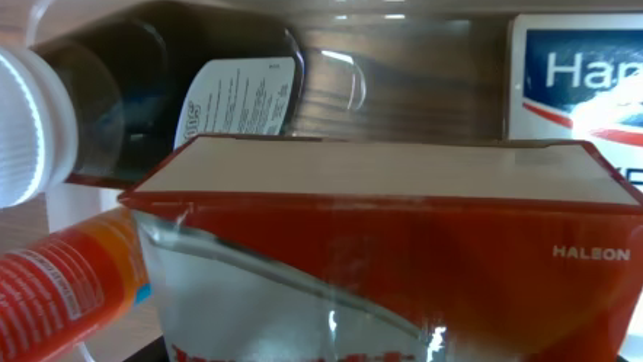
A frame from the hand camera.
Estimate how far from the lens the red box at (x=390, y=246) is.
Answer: about 2.3 inches
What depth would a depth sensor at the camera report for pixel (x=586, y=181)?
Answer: about 2.4 inches
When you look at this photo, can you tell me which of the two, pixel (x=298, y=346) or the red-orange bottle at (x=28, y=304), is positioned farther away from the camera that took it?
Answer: the red-orange bottle at (x=28, y=304)
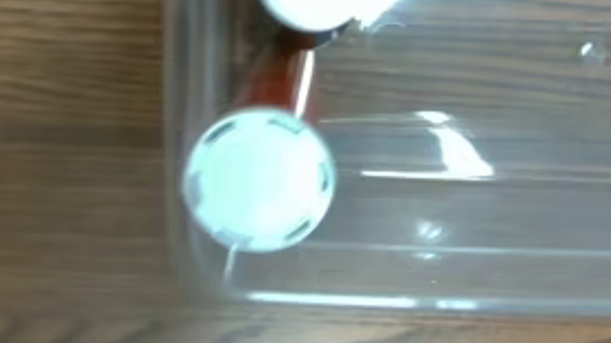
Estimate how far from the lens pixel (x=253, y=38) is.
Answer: about 11.5 inches
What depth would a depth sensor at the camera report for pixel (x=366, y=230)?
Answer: about 12.6 inches
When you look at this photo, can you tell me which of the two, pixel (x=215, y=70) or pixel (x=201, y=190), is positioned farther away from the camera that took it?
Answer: pixel (x=215, y=70)
